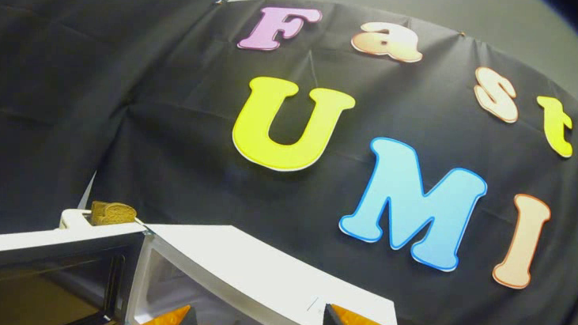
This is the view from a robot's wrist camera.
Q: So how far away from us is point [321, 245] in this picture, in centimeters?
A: 60.9
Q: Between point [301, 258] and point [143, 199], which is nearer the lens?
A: point [301, 258]
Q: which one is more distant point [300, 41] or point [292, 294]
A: point [300, 41]
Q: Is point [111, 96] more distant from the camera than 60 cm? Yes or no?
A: Yes
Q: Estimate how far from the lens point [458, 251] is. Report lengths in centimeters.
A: 50.8
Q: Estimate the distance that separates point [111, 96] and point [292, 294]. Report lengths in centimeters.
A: 105.8
